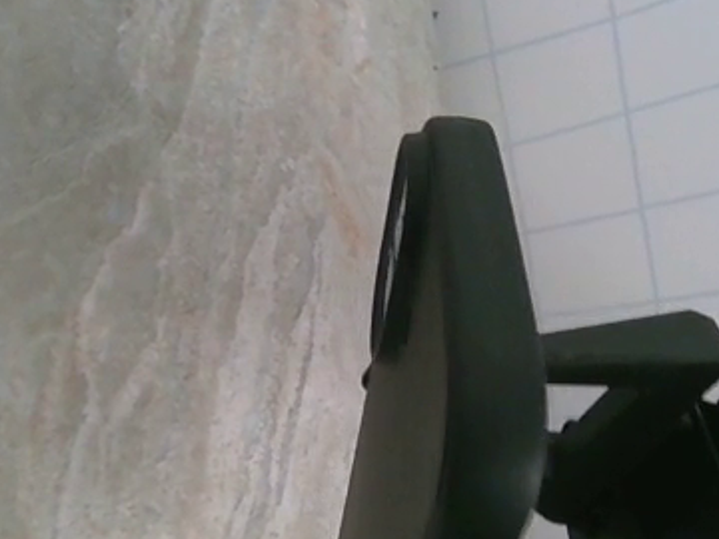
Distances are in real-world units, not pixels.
Input: For the log: distance between the spot at pixel (2, 504) and the spot at pixel (574, 102)?
Output: ~0.522 m.
Input: Roughly how far is the spot at pixel (578, 260) from the spot at pixel (84, 328) in the actual scene?
Output: ~0.442 m.
Input: How much is the distance from the spot at pixel (318, 182) to the spot at pixel (526, 90)?
Output: ~0.294 m.
Input: Let me know the depth of the spot at pixel (318, 182).
Output: ~0.401 m.
Input: please estimate depth for the spot at pixel (84, 328)
Output: ~0.247 m.
Input: Relative to the camera, is the spot at pixel (578, 260) farther off than the spot at pixel (2, 504)?
Output: Yes.
Input: The spot at pixel (156, 330) or the spot at pixel (574, 102): which one is nearer the camera?
Output: The spot at pixel (156, 330).
